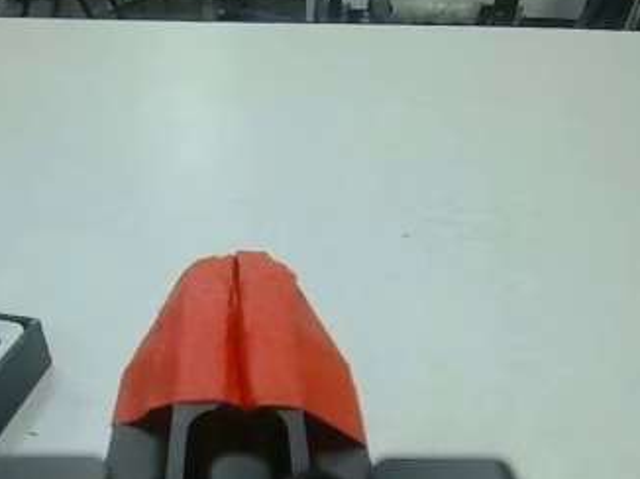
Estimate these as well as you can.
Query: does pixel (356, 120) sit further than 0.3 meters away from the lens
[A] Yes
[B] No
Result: A
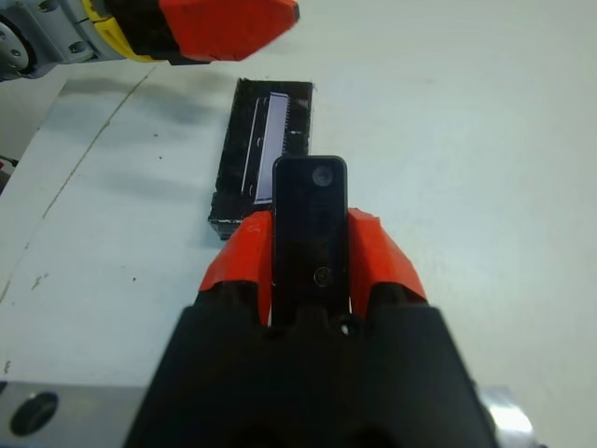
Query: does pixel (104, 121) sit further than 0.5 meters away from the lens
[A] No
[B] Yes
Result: A
